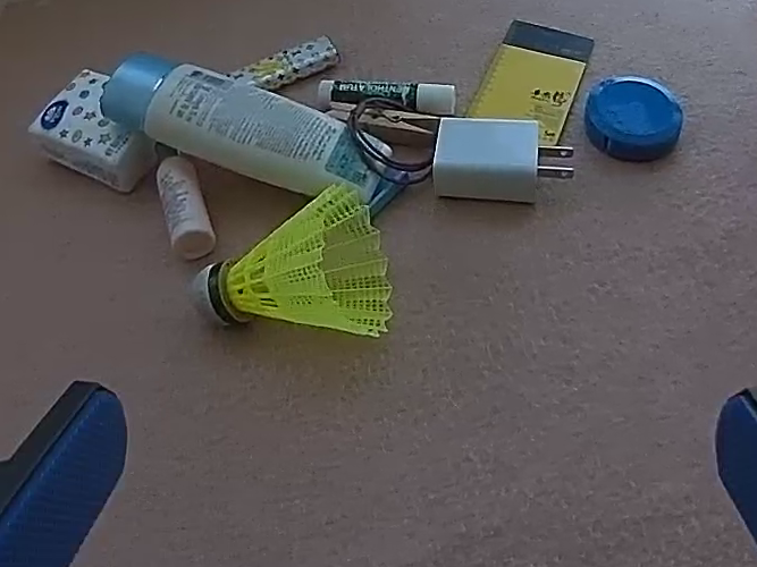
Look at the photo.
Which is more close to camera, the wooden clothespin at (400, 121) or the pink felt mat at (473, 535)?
The pink felt mat
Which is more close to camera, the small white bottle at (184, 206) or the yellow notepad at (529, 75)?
The small white bottle
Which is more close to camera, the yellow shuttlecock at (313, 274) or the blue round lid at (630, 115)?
The yellow shuttlecock
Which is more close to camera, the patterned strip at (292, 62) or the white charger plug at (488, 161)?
The white charger plug
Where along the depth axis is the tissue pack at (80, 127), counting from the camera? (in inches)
About 13.2 inches
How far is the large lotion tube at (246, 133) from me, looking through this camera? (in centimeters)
About 31.2 centimeters
